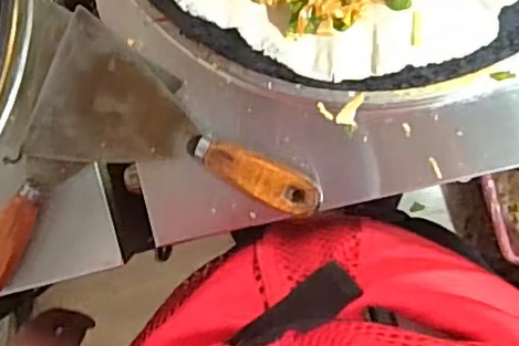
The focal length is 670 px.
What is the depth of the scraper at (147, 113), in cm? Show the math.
Opposite edges: (24, 132), (321, 198)
True span ≈ 21.5 cm
Span in the image = sqrt((321 - 24)^2 + (198 - 132)^2) = 304 px
Distance = focal length * true span / span in the image = 670 * 21.5 / 304 = 47.4 cm
